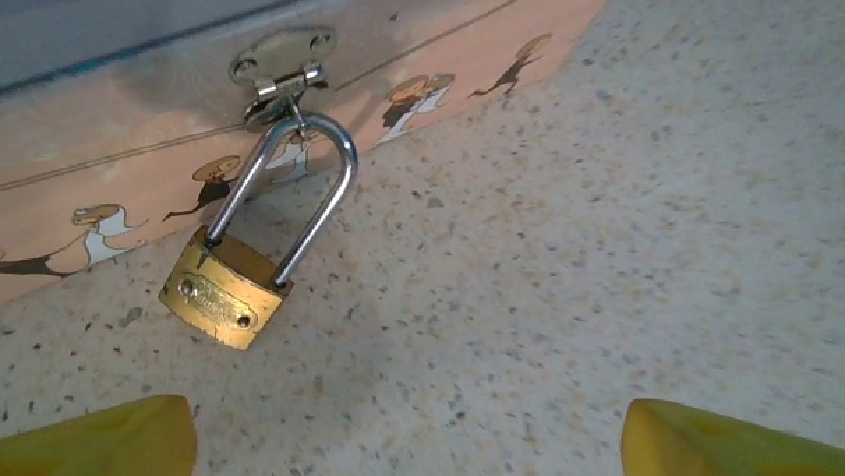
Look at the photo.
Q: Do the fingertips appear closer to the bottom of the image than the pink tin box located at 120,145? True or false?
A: True.
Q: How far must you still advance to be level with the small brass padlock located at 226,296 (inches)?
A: It's 2.1 inches.
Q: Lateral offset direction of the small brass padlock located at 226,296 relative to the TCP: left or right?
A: Left, judging by the image.
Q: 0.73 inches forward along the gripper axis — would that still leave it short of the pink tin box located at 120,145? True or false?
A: True.
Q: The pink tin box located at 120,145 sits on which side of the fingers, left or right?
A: That's left.
